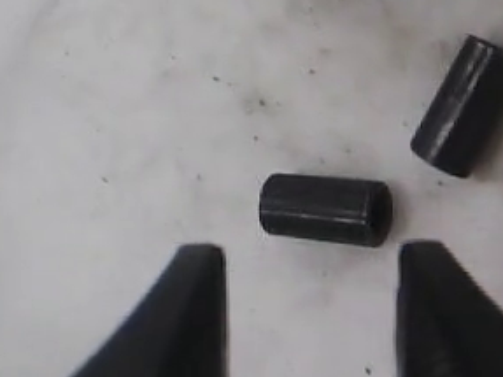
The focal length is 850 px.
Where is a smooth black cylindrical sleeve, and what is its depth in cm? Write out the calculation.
Position in the image: (333, 209)
Edge pixels: (259, 205), (392, 215)
Span in the image = √((392 − 259)² + (215 − 205)²) = 133 px
Real span ≈ 3.7 cm
Distance from the camera = focal length × real span ÷ span in the image = 850 × 3.7 ÷ 133 = 23.6 cm
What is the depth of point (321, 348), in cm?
24.3
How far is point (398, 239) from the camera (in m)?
0.235
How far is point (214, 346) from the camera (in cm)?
10.0
